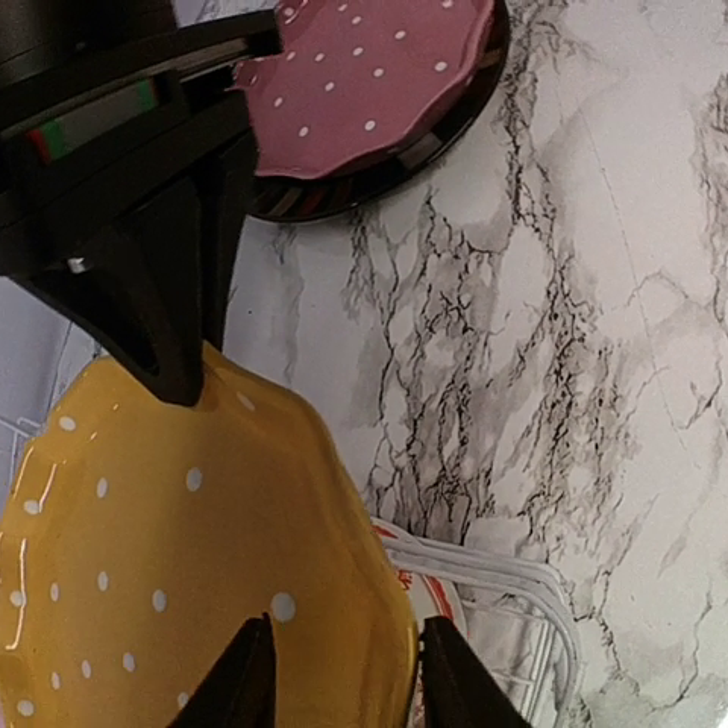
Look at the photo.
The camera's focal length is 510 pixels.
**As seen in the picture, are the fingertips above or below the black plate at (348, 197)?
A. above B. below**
B. below

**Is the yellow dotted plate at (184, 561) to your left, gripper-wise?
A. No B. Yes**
B. Yes

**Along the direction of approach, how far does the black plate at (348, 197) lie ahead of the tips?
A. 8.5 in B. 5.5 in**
A. 8.5 in

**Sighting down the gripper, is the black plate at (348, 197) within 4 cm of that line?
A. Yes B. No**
B. No

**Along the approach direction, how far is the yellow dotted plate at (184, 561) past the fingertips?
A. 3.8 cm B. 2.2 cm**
A. 3.8 cm

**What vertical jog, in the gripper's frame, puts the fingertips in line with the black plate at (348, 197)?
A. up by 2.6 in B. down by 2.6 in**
A. up by 2.6 in

